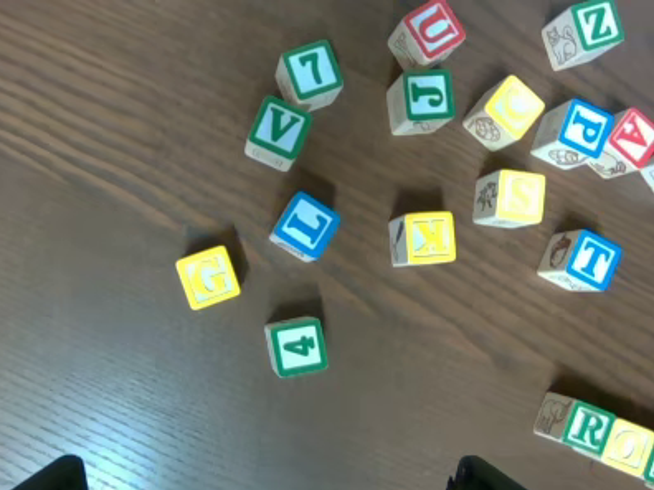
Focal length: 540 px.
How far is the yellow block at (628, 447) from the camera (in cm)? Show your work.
Physical span ≈ 2.9 cm
Endpoints: (620, 468), (637, 425)
Apparent span = √((637 − 620)² + (468 − 425)²) = 46 px
Distance = focal length × physical span ÷ apparent span = 540 × 2.9 ÷ 46 = 34.0 cm
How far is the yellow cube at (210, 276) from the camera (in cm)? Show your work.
Physical span ≈ 3.0 cm
Endpoints: (184, 286), (234, 269)
Apparent span = √((234 − 184)² + (286 − 269)²) = 53 px
Distance = focal length × physical span ÷ apparent span = 540 × 3.0 ÷ 53 = 30.6 cm
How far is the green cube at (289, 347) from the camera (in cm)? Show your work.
Physical span ≈ 3.2 cm
Endpoints: (270, 352), (323, 341)
Apparent span = √((323 − 270)² + (352 − 341)²) = 54 px
Distance = focal length × physical span ÷ apparent span = 540 × 3.2 ÷ 54 = 32.0 cm
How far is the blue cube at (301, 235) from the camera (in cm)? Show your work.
Physical span ≈ 3.4 cm
Endpoints: (291, 253), (320, 203)
Apparent span = √((320 − 291)² + (253 − 203)²) = 58 px
Distance = focal length × physical span ÷ apparent span = 540 × 3.4 ÷ 58 = 31.7 cm
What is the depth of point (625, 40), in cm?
36.6
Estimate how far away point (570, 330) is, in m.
0.364
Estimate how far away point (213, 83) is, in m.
0.338
